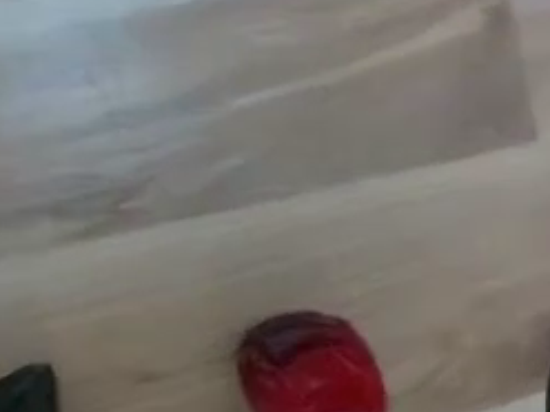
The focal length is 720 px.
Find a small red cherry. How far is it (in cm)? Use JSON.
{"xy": [309, 384], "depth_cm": 10.4}
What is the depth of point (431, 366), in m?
0.122
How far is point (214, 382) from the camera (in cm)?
11.5
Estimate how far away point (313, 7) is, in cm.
11.8
